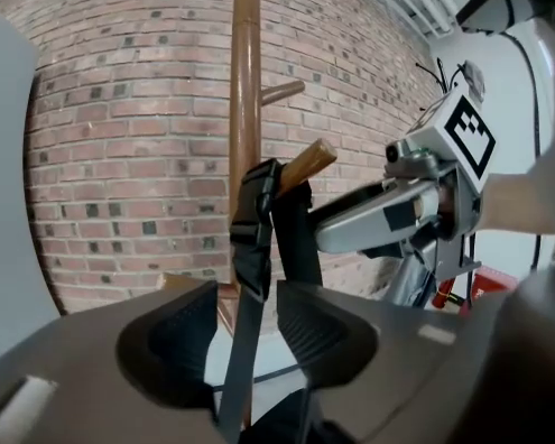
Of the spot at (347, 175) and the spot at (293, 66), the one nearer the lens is the spot at (293, 66).
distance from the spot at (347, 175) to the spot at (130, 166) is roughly 76.5 cm
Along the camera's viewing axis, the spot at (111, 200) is 33.6 cm out.
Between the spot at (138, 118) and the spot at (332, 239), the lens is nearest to the spot at (332, 239).
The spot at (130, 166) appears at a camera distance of 33.8 cm.
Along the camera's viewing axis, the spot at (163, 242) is 43.8 cm out.
